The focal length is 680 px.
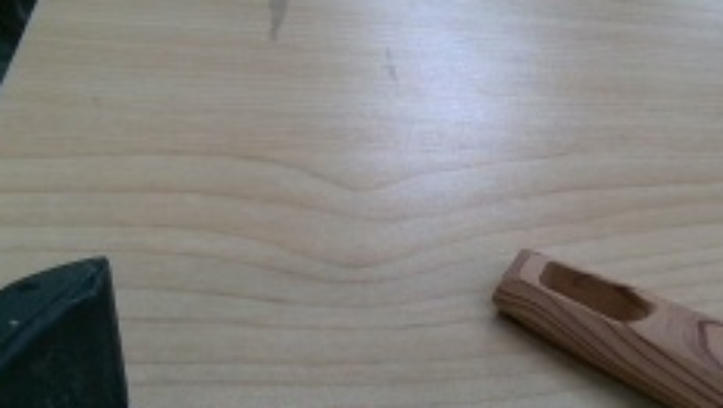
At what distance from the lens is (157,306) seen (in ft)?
0.455

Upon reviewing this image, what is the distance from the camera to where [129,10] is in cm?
21.7

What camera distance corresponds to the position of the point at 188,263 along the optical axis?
0.483ft

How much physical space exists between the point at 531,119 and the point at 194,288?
10.7 cm

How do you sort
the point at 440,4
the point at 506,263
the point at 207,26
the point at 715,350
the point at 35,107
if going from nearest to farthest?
1. the point at 715,350
2. the point at 506,263
3. the point at 35,107
4. the point at 207,26
5. the point at 440,4

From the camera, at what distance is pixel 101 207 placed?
0.516 ft

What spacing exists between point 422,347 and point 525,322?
0.074 ft

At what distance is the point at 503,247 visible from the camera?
6.24 inches

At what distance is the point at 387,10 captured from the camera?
0.231 metres

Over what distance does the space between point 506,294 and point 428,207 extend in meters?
0.034

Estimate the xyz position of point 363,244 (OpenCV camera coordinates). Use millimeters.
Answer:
(1, 10, 155)

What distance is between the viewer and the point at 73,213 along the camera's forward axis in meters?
0.155

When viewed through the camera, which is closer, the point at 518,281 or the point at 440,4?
the point at 518,281

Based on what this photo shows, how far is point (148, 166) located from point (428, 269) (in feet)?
0.239

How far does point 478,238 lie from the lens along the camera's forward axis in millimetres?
160

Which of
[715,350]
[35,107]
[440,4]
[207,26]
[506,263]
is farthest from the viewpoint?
[440,4]

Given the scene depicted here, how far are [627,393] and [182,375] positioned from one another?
0.088 metres

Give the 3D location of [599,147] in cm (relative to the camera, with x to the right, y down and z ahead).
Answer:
(6.7, -1.5, 18.9)

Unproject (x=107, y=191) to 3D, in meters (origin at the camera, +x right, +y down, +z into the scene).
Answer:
(-0.059, -0.003, 0.161)

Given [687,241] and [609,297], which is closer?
[609,297]

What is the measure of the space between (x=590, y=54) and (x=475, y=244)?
9.9 centimetres

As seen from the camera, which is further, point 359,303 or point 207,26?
point 207,26

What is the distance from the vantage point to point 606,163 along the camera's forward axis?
7.24 inches
